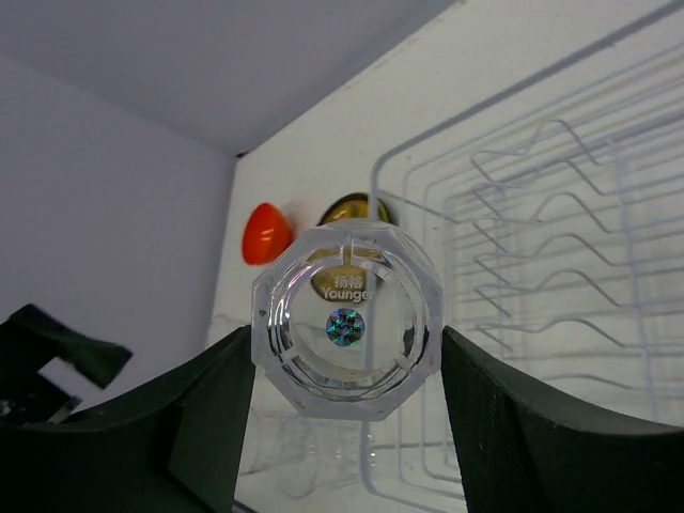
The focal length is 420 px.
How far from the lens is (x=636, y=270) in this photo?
0.324 metres

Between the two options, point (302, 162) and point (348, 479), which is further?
point (302, 162)

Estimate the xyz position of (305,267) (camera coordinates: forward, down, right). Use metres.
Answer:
(0.134, 0.001, -0.014)

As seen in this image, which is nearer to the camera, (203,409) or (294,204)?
(203,409)

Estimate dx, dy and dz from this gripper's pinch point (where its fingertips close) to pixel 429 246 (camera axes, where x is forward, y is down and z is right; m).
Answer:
(0.343, -0.038, 0.093)

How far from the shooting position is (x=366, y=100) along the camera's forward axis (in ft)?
2.174

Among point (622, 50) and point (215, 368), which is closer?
point (215, 368)

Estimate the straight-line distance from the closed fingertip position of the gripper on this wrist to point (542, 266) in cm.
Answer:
29.4

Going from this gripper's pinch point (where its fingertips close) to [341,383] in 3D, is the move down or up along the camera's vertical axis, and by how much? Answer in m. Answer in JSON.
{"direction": "down", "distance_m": 0.019}

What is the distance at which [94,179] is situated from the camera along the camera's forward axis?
0.851 m

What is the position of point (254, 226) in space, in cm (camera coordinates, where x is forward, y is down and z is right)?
(75.9, -6.7, -17.2)

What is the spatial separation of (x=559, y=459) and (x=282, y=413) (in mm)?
634

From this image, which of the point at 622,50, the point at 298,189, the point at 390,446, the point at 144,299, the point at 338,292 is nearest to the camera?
the point at 338,292

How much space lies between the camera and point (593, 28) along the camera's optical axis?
0.397 metres

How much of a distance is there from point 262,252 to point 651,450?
734mm

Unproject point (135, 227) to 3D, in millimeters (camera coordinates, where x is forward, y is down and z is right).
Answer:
(888, -77, -458)

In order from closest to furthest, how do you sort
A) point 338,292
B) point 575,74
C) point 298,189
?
1. point 338,292
2. point 575,74
3. point 298,189

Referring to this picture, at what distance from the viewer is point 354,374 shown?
132 millimetres

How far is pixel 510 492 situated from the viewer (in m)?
0.068

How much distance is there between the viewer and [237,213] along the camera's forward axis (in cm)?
95.1

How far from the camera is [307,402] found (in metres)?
0.127

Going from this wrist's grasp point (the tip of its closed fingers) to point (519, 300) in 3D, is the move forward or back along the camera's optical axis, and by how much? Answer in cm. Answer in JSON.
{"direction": "forward", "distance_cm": 24.3}

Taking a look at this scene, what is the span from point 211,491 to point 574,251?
0.363 meters

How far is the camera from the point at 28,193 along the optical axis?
30.45 inches

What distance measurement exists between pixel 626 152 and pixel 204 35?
0.656 metres

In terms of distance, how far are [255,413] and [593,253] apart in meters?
0.333

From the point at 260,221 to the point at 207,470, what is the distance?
0.696 meters
